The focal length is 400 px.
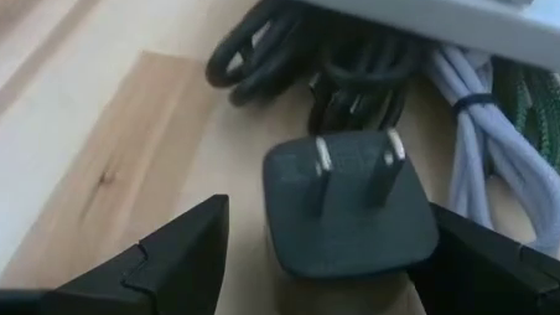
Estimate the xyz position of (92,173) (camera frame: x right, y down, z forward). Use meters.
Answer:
(-0.060, 0.005, 0.128)

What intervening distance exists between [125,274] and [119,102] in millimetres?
95

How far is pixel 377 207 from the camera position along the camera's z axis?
7.6 cm

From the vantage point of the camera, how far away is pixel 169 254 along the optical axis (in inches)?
2.79

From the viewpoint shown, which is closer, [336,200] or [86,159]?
[336,200]

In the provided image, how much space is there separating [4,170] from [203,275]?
8.9 cm

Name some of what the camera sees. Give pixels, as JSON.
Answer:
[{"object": "white cable", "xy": [475, 138]}, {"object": "green-and-black braided cable", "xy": [555, 119]}]

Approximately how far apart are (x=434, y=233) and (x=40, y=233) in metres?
0.107

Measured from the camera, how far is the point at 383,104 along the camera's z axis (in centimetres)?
12.1

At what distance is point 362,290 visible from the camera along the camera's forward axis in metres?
0.085

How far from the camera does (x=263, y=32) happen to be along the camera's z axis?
0.405 feet

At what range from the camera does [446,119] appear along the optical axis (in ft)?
0.459

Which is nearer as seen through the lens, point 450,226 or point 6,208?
point 450,226

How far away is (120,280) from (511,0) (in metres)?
0.118

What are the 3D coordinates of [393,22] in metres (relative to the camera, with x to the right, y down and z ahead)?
(0.034, -0.041, 0.121)

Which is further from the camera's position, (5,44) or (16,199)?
(5,44)

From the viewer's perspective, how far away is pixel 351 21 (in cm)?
12.4

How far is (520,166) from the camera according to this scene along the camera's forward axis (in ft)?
0.351
